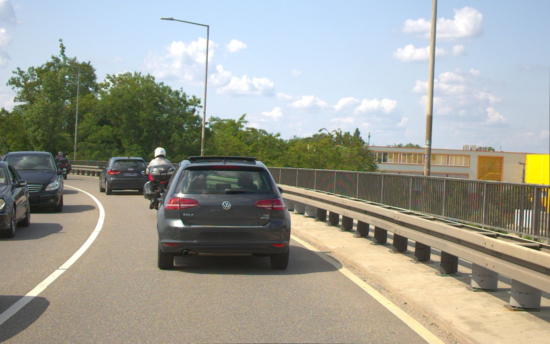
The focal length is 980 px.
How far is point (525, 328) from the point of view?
840 cm

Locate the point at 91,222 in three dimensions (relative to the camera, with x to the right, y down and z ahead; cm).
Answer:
(-404, 119, 2184)

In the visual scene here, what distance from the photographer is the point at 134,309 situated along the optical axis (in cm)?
973

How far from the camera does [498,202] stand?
60.7ft

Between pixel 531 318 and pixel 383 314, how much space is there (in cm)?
146

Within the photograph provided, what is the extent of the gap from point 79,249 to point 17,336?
24.3 ft

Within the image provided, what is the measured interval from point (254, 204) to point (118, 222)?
34.8 ft

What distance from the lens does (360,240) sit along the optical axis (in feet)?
54.8

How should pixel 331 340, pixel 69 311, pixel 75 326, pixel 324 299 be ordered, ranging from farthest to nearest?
pixel 324 299 → pixel 69 311 → pixel 75 326 → pixel 331 340

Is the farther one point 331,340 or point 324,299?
point 324,299

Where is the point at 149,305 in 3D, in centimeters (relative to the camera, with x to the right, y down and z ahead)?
(-128, 140, 1012)

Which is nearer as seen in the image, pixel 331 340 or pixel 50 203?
pixel 331 340

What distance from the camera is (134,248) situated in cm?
1595

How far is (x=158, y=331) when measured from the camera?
8.62 m

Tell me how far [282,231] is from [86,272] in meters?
2.78

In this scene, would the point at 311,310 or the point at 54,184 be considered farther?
the point at 54,184

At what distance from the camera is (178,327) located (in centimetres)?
883

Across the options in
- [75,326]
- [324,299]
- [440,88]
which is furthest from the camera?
[440,88]

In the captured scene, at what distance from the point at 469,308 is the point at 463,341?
4.79 feet

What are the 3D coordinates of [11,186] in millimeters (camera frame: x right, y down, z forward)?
(-5133, 355, 19243)

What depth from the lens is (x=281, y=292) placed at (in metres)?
11.3

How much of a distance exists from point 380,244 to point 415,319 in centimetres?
677

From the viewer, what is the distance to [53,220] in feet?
74.1
